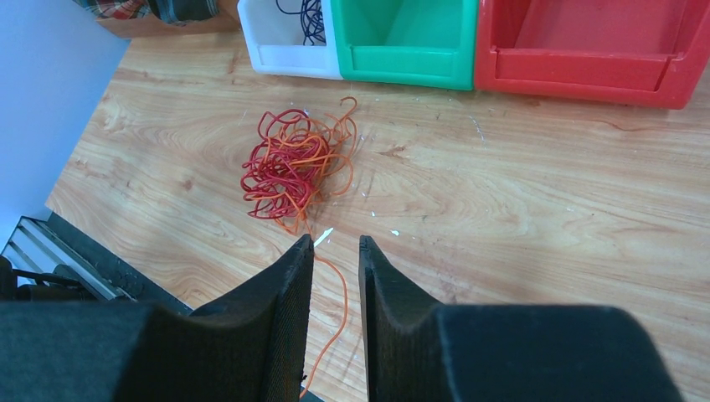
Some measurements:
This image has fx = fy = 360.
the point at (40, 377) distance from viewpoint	3.0 cm.
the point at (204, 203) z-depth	40.6 cm.
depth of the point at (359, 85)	35.2 cm.
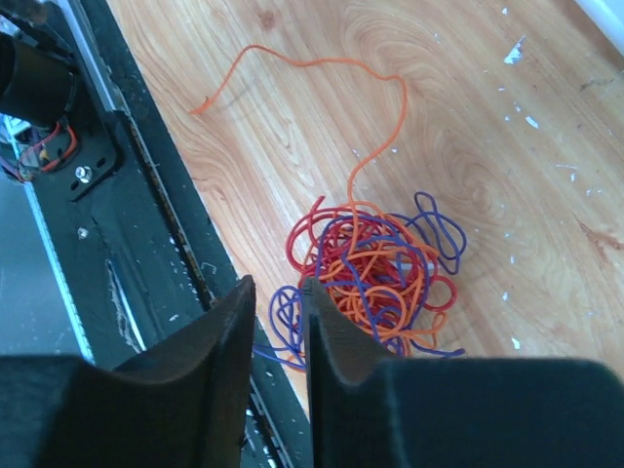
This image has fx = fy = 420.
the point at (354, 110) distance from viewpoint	28.1 cm.
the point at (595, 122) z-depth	23.0 cm.
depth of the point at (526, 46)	24.5 cm.
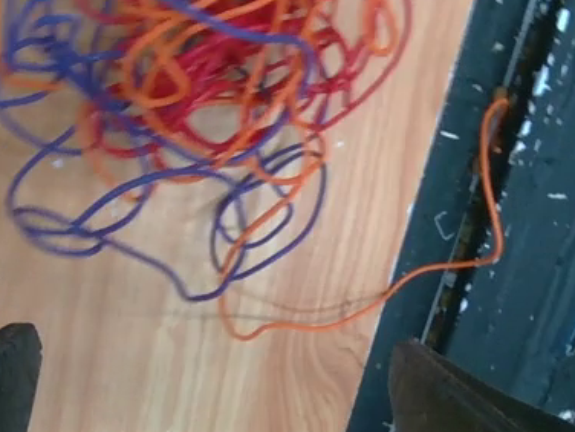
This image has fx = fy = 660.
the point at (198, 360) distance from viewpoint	26.4 cm.
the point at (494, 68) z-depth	27.2 cm.
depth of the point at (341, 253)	27.0 cm.
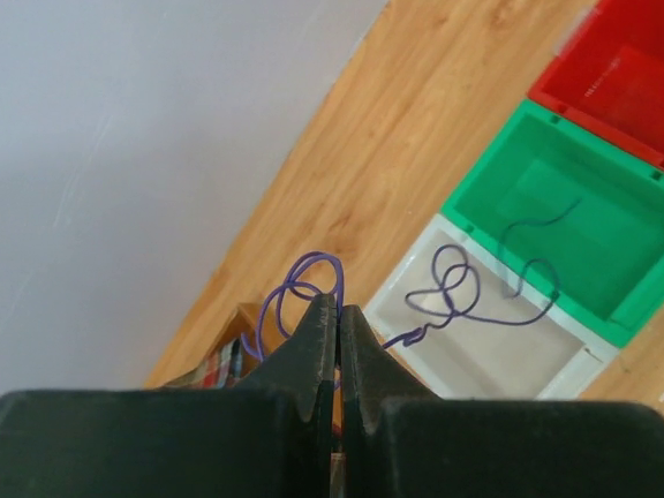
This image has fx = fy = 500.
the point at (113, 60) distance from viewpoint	46.6 cm.
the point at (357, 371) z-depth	9.1 cm.
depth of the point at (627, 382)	40.7 cm.
